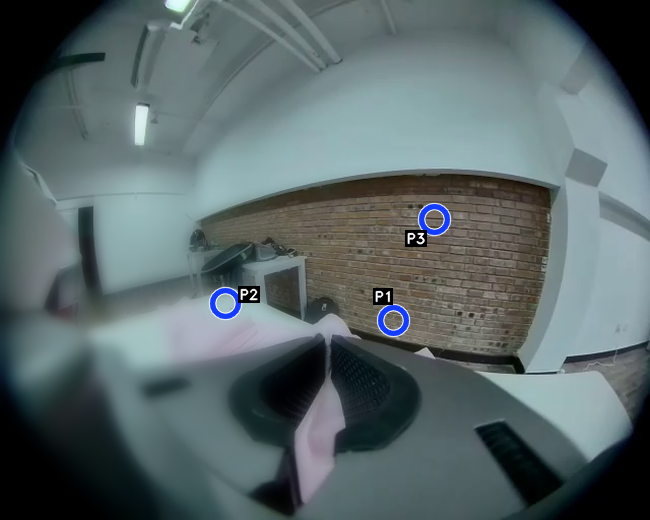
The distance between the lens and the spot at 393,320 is 1201 mm.
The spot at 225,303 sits 474 mm from the camera.
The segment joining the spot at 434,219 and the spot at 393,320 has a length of 859 mm.
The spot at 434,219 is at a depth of 932 mm.
